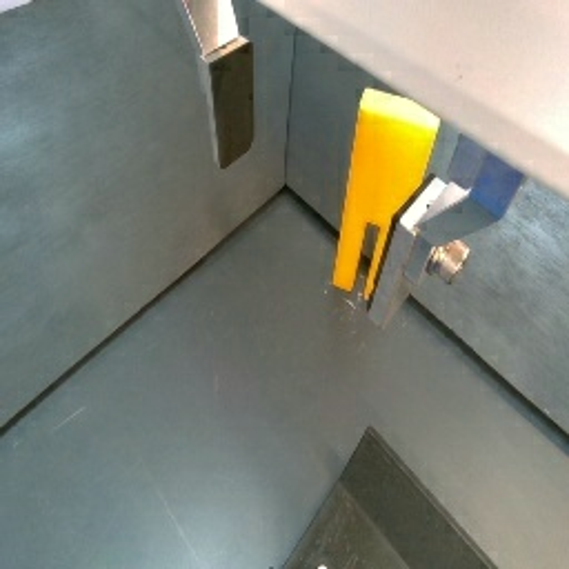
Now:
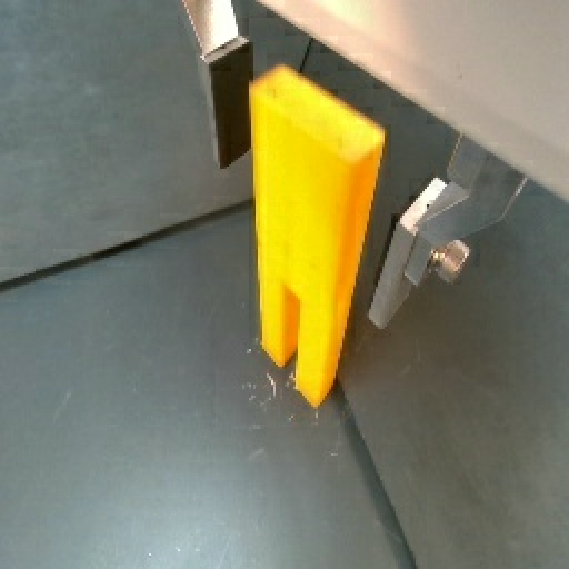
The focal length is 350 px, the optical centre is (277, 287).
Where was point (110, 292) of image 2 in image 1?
[205, 299]
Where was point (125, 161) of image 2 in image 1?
[188, 193]
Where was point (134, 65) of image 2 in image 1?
[180, 115]
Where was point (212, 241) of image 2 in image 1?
[262, 231]
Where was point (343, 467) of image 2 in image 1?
[413, 328]
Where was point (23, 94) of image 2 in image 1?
[103, 167]
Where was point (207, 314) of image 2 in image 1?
[285, 281]
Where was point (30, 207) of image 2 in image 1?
[126, 258]
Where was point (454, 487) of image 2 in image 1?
[484, 296]
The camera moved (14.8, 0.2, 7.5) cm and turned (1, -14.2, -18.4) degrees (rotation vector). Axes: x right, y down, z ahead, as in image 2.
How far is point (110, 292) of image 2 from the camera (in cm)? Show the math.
In image 1: (205, 299)
Lens distortion: small
Without the rotation = (205, 299) rotated by (-1, 14.2, 18.4) degrees = (290, 296)
Shift in x = 290 - 110 = 180 px
Pixels from centre = 290 - 277 = 13 px
Depth = (focal length * move right - pixels from centre * move ahead) / shift = (350 * 14.8 - 13 * 7.5) / 180 = (5180 - 97.5) / 180 = 5082.5 / 180 = 28.2 cm
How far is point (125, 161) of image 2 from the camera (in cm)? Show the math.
In image 1: (188, 193)
Lens distortion: small, but non-square pixels can throw off triangulation
Depth ≈ 28.4 cm
